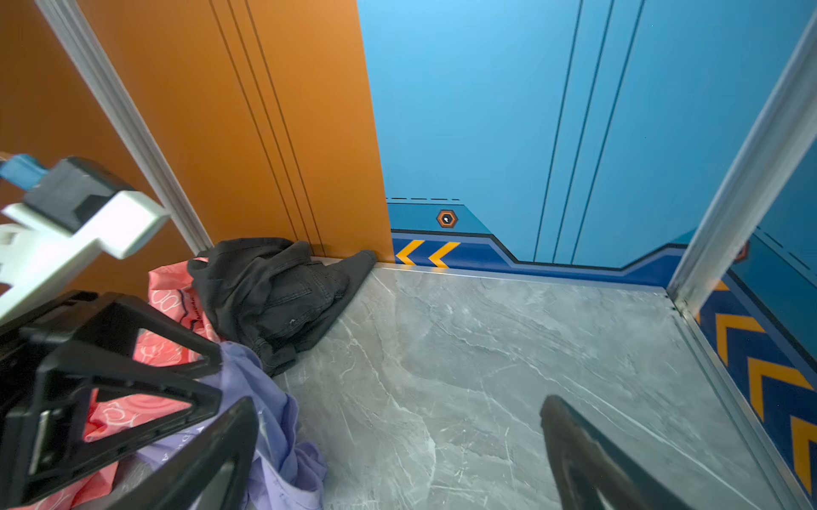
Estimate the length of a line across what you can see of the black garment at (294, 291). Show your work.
Real size: about 23.6 cm
Edge pixels: (231, 240), (332, 322)
Size in pixels = sqrt((332 - 231)^2 + (322 - 240)^2) = 130 px
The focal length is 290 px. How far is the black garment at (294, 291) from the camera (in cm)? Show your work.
Distance from the camera = focal length * real size / size in pixels = 290 * 23.6 / 130 = 52.6 cm
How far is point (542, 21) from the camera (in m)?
0.408
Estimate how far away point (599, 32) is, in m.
0.399
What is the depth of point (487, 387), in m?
0.443
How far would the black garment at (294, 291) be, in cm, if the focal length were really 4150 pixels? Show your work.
Distance from the camera = focal length * real size / size in pixels = 4150 * 23.6 / 130 = 753.4 cm
